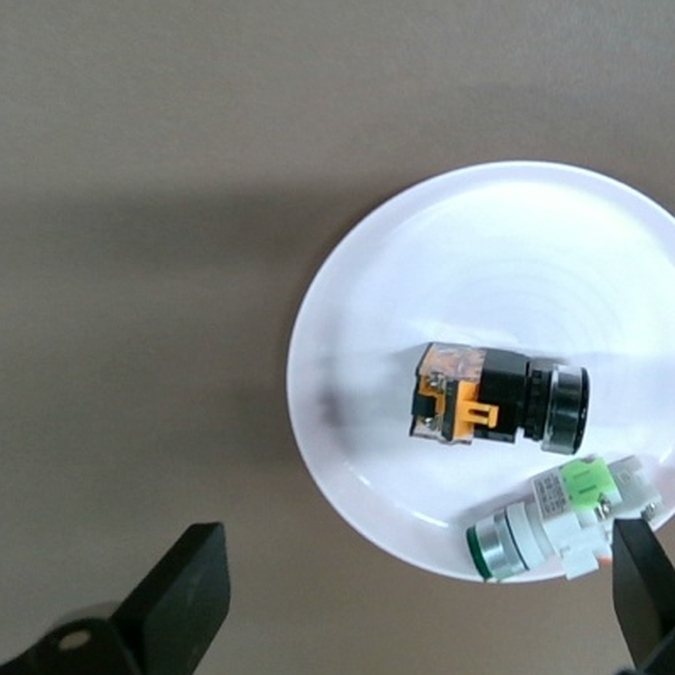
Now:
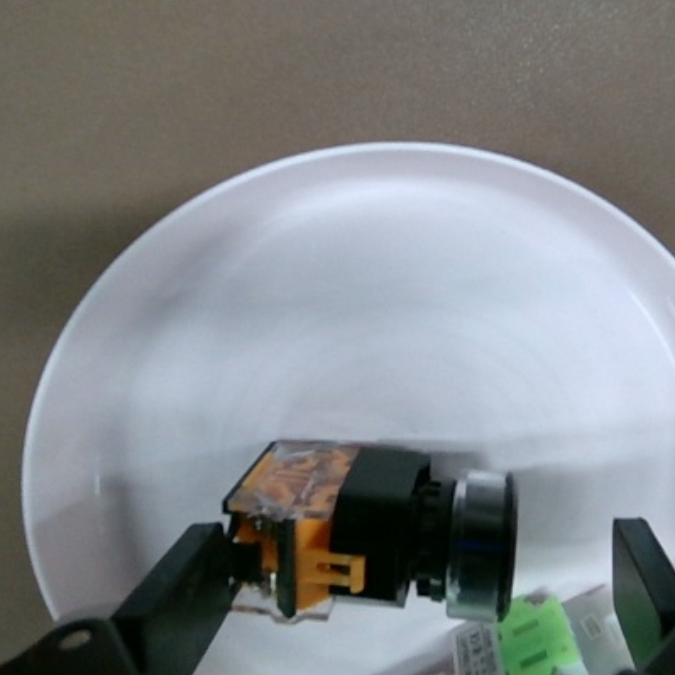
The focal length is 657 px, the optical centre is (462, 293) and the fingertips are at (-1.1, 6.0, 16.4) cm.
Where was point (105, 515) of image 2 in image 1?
[322, 380]
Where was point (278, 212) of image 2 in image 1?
[441, 201]
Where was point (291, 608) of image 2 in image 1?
[450, 435]
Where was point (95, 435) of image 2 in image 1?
[322, 331]
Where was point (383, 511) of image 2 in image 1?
[509, 382]
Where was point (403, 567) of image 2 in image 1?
[520, 414]
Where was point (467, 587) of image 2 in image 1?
[557, 432]
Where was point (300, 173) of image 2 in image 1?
[457, 178]
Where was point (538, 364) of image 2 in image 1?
[603, 303]
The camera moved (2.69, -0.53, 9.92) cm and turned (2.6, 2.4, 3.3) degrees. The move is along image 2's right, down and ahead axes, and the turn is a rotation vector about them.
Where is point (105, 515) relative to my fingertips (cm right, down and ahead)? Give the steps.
Match in image 1: (322, 380)
Lens distortion: small
With the camera's turn undone = (322, 380) rotated by (-2.6, -2.4, -3.3) degrees = (298, 420)
Parallax in x = 298 − 105 = 193 px
Pixels from centre = 298 − 462 = -164 px
Depth = (focal length × move right − pixels from centre × move ahead) ÷ parallax = (657 × 2.69 − (-164) × 9.92) ÷ 193 = (1767.33 − (-1626.88)) ÷ 193 = 3394.21 ÷ 193 = 17.6 cm
Right of the camera = (x − centre x) × depth ÷ focal length = (105 − 462) × 17.6 ÷ 657 = -9.6 cm
Down from the camera = (y − centre y) × depth ÷ focal length = (515 − 293) × 17.6 ÷ 657 = 5.9 cm
Offset = (right, down, depth) − fingertips = (-9.6, 5.9, 17.6) − (-1.1, 6.0, 16.4) = (-8.5, -0.1, 1.2) cm
Between the fingers? no
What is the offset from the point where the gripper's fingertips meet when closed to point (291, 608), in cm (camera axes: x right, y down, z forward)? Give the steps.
Match in image 1: (450, 435)
Lens distortion: small
With the camera's turn undone = (450, 435) rotated by (-2.6, -2.4, -3.3) degrees = (431, 468)
Parallax in x = 431 − 291 = 140 px
Pixels from centre = 431 − 462 = -31 px
Depth = (focal length × move right − pixels from centre × move ahead) ÷ parallax = (657 × 2.69 − (-31) × 9.92) ÷ 140 = (1767.33 − (-307.52)) ÷ 140 = 2074.85 ÷ 140 = 14.8 cm
Right of the camera = (x − centre x) × depth ÷ focal length = (291 − 462) × 14.8 ÷ 657 = -3.9 cm
Down from the camera = (y − centre y) × depth ÷ focal length = (608 − 293) × 14.8 ÷ 657 = 7.1 cm
Offset = (right, down, depth) − fingertips = (-3.9, 7.1, 14.8) − (-1.1, 6.0, 16.4) = (-2.8, 1.1, -1.6) cm
Between the fingers? maybe
